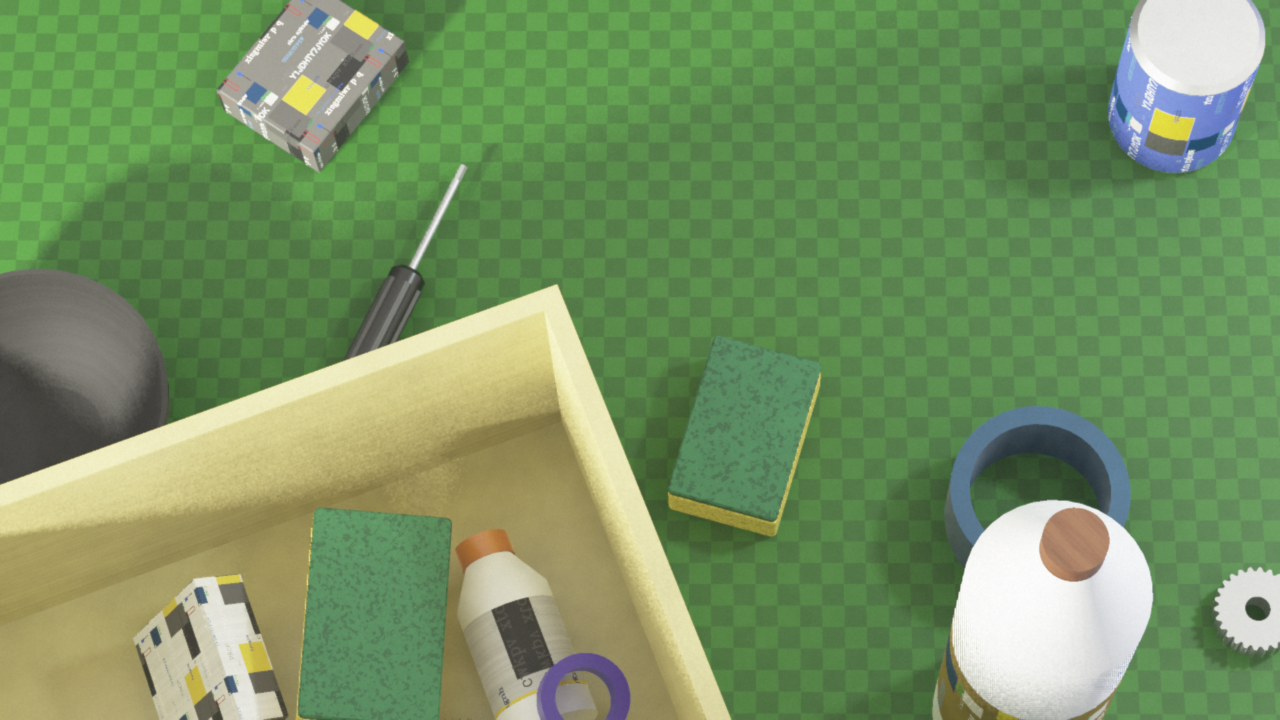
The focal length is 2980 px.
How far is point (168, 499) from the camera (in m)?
1.565
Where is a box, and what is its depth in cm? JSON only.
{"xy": [313, 77], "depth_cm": 172.8}
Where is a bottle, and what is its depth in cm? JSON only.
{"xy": [515, 631], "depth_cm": 157.9}
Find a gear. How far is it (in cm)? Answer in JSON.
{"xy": [1236, 616], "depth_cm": 161.0}
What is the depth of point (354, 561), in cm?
155.9
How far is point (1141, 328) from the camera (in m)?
1.689
